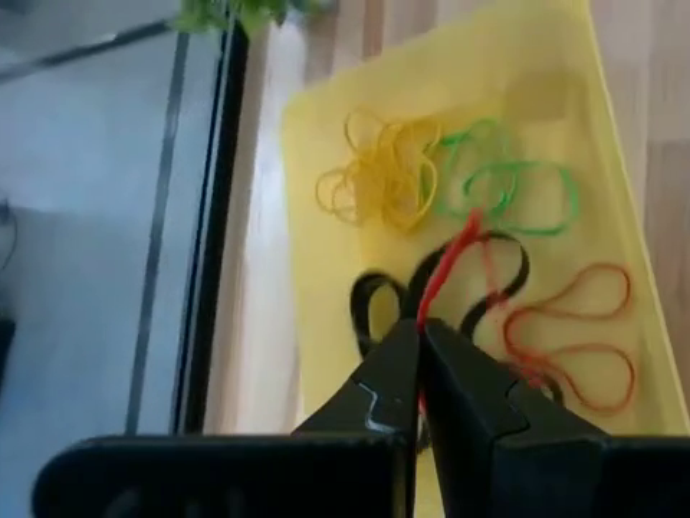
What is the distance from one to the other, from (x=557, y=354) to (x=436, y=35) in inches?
7.53

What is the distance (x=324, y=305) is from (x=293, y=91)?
19.3 centimetres

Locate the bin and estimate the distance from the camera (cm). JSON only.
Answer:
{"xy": [308, 131], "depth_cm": 31.4}

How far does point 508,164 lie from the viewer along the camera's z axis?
0.918ft

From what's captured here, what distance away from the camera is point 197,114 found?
1.908m

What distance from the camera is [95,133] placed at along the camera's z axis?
7.587 feet

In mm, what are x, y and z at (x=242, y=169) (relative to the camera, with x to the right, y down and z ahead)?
(-89, -78, 416)

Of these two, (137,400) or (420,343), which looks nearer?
(420,343)

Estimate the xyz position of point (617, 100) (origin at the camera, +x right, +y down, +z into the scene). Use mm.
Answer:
(156, -91, 253)

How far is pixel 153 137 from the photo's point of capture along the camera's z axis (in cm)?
206.2

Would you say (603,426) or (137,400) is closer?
(603,426)

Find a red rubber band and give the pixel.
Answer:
(442, 266)

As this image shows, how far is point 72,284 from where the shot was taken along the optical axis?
7.445 feet

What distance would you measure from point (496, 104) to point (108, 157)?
7.542 ft

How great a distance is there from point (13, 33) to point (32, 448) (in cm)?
234.9

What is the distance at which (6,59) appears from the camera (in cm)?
292.3

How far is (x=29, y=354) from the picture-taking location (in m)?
2.401

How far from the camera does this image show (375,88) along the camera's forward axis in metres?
0.298

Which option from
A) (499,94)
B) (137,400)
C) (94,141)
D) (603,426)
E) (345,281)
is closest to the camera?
(603,426)
